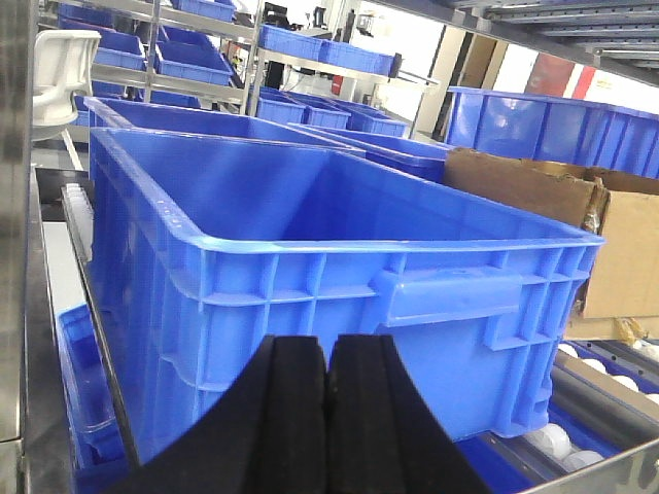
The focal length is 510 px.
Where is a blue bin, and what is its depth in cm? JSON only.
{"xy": [186, 301], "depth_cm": 25.3}
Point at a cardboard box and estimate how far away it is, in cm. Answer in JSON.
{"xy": [614, 205], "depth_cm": 58.9}
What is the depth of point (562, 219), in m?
0.651
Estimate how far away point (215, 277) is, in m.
0.238
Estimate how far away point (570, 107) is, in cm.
103.7
